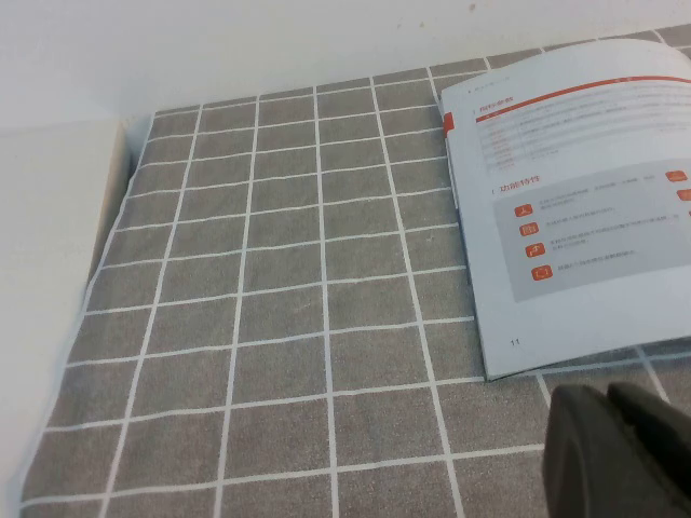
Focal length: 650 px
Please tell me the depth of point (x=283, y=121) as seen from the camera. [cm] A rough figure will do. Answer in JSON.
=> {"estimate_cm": 55}
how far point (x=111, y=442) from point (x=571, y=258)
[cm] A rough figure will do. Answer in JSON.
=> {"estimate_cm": 25}
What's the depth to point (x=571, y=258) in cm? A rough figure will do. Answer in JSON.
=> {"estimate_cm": 35}
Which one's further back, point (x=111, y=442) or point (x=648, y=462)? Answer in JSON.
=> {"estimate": "point (x=111, y=442)"}
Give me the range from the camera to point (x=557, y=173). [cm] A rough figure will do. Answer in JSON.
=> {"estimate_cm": 40}
